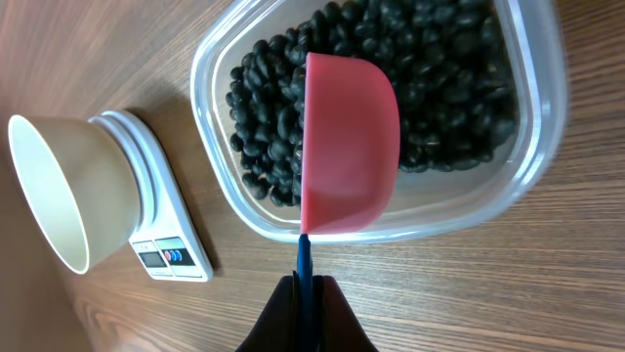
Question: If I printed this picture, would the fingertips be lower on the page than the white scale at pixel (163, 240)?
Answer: Yes.

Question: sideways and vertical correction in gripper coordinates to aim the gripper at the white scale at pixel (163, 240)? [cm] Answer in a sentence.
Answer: The alignment correction needed for the white scale at pixel (163, 240) in the tool frame is 17.4 centimetres to the left and 15.4 centimetres down.

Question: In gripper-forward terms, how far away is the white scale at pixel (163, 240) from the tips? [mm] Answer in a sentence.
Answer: The forward offset of the white scale at pixel (163, 240) from the gripper's fingertips along the approach axis is 235 millimetres.

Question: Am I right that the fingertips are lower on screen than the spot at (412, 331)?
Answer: No.

